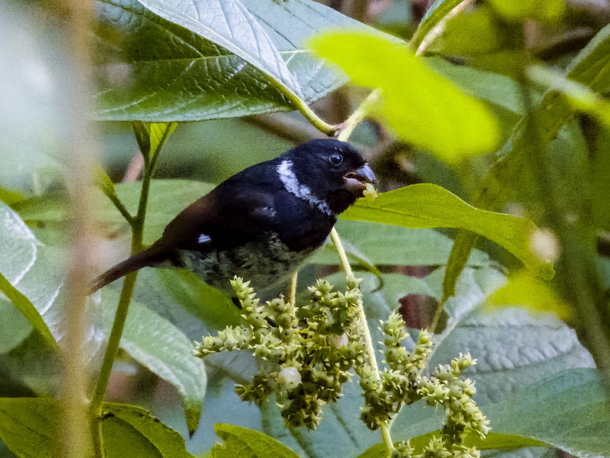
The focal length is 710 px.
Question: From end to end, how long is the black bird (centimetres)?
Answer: 11.3

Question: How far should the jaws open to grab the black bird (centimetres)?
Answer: 4.3

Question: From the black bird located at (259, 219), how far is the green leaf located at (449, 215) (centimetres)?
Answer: 7.0

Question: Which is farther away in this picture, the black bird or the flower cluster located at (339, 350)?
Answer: black bird

